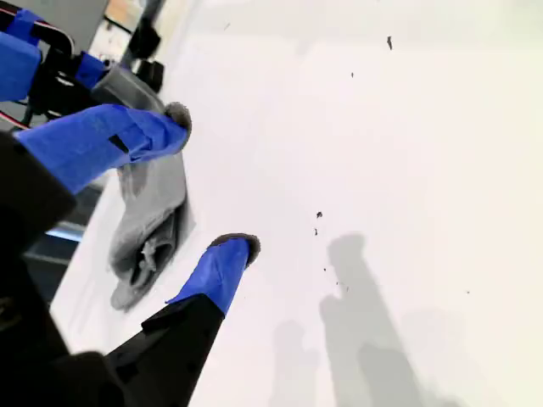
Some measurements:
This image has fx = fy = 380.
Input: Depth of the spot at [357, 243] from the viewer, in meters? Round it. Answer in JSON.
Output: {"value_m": 0.16}
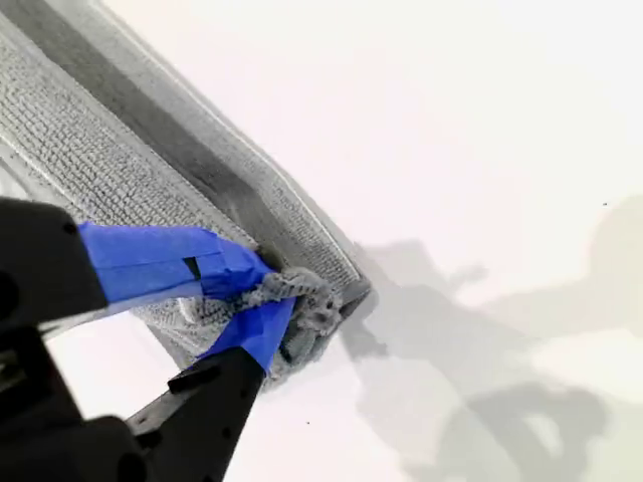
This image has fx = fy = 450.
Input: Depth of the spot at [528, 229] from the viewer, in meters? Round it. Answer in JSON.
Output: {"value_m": 0.15}
